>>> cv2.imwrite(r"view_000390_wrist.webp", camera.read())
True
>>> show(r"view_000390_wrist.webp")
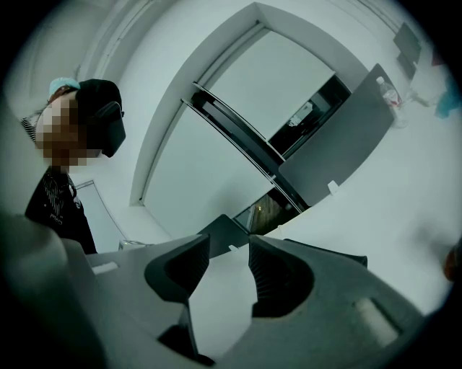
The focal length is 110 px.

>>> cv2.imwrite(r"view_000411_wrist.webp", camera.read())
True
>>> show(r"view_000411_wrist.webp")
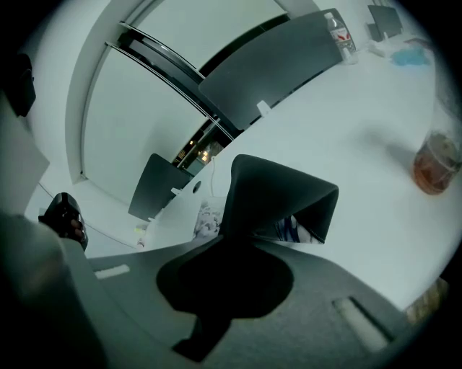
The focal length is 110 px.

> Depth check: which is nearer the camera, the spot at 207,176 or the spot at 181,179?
The spot at 207,176.
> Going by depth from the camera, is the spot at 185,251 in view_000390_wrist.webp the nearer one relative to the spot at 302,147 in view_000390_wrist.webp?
Yep.
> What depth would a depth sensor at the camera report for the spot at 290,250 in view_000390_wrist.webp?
0.054m.
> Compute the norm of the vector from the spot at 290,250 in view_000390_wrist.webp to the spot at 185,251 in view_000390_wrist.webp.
0.061m.
